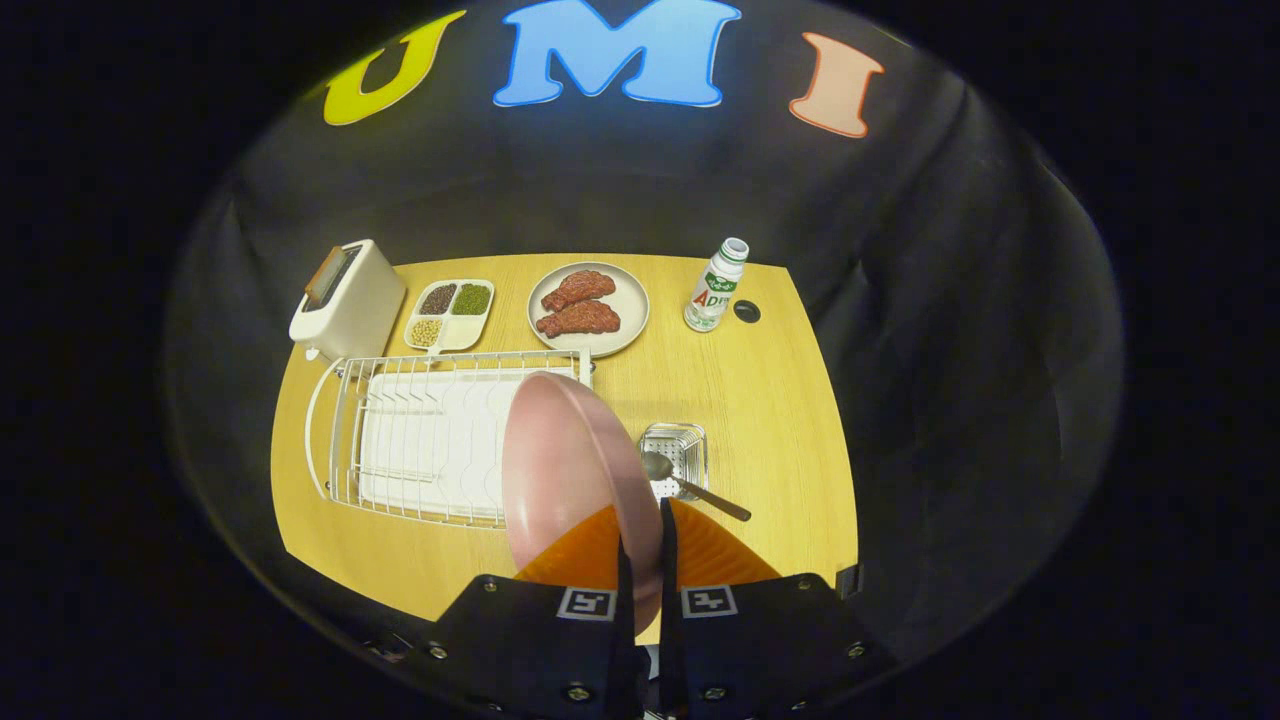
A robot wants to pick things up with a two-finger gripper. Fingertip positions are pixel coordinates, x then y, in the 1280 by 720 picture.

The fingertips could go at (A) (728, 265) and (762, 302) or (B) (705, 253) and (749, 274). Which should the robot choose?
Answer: B

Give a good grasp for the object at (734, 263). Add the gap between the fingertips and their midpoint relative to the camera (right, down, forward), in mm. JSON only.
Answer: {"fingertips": [[706, 254], [749, 271]], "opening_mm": 66, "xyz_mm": [107, -174, 418]}

